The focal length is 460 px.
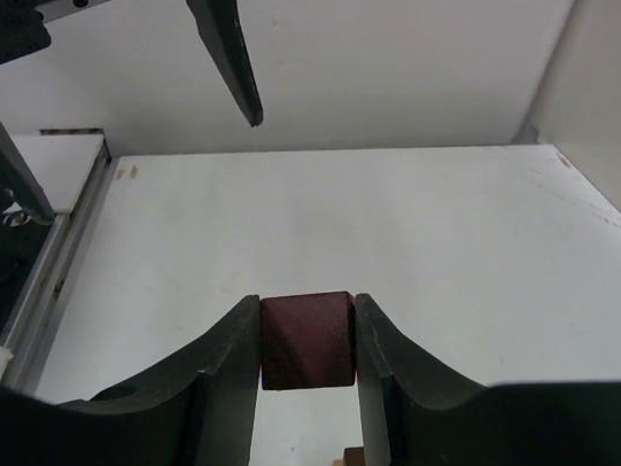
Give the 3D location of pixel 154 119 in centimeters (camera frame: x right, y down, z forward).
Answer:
(-24.9, -18.0, 73.6)

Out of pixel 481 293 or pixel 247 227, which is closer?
pixel 481 293

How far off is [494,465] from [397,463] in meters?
0.034

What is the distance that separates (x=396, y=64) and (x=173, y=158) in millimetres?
378

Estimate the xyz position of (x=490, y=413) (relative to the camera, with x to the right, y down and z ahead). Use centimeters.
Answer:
(1.5, 1.5, 3.6)

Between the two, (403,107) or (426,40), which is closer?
(426,40)

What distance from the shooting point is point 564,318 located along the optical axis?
1.528ft

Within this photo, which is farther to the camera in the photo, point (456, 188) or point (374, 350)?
point (456, 188)

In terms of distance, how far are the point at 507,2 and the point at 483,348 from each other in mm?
542

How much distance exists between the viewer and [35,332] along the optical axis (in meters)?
0.444

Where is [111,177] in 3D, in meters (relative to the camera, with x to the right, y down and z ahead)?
(-0.285, -0.080, 0.662)

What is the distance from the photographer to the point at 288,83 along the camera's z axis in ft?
2.372

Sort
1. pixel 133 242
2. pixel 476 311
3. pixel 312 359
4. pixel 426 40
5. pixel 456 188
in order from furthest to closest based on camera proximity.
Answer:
1. pixel 426 40
2. pixel 456 188
3. pixel 133 242
4. pixel 476 311
5. pixel 312 359

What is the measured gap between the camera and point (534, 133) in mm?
809

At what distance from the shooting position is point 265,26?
0.662m

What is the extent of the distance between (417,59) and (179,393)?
29.29 inches

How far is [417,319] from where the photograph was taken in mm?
461

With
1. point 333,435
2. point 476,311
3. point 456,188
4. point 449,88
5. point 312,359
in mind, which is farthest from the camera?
point 449,88

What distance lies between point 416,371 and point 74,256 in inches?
21.60

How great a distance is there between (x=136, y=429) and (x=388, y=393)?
0.041 metres

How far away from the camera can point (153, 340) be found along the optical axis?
17.10 inches

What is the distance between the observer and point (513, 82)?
0.775 meters

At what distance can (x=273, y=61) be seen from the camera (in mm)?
696
